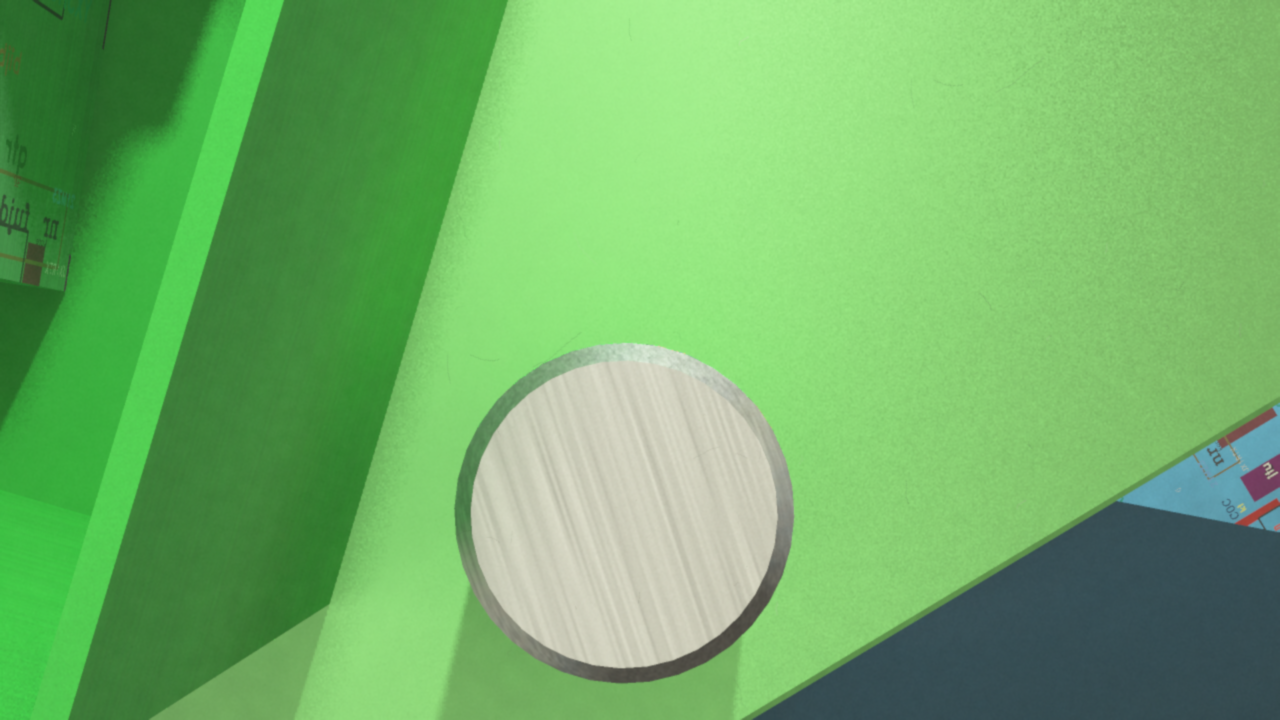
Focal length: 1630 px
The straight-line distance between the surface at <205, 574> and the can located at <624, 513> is 92 mm.
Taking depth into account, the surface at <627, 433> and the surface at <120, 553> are 133 mm apart.
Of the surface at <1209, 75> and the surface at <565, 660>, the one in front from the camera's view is the surface at <565, 660>.
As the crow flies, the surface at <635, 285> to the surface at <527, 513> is 126 mm.
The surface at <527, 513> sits 351 mm from the camera.
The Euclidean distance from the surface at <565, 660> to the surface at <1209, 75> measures 257 mm.
